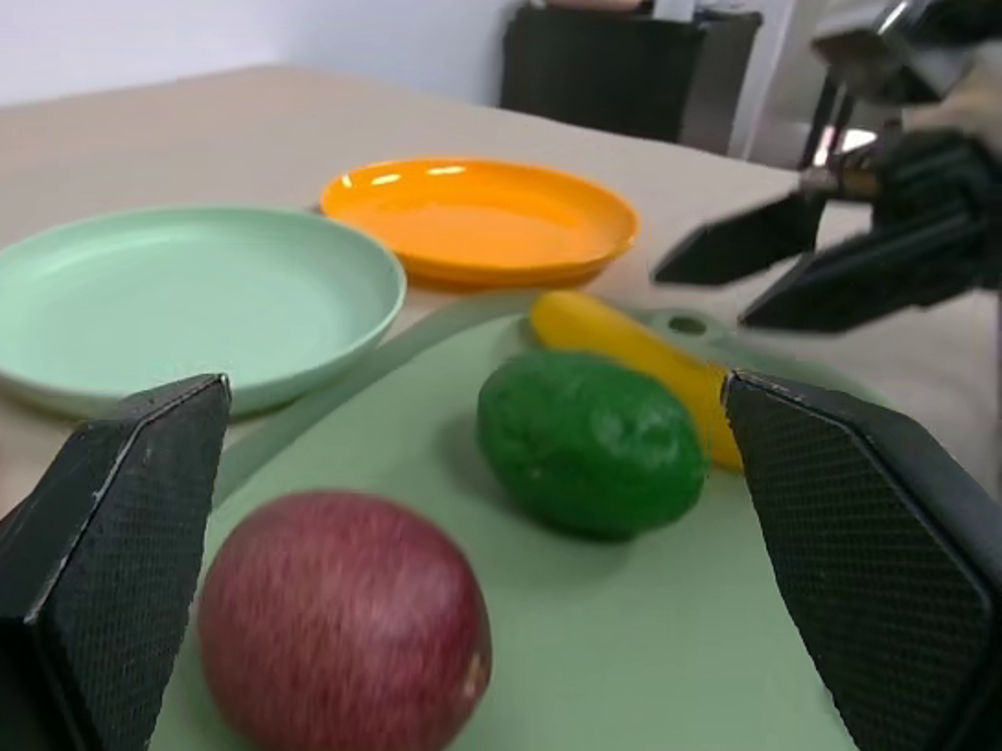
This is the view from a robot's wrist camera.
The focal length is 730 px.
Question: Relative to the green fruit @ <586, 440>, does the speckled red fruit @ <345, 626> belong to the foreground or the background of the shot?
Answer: the foreground

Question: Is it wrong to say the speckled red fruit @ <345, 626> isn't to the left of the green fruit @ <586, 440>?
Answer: yes

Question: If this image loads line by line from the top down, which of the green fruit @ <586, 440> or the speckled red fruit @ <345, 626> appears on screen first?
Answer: the green fruit

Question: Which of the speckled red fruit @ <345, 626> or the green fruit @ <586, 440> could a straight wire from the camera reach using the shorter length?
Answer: the speckled red fruit

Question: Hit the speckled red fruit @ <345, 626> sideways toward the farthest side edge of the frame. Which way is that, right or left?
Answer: right

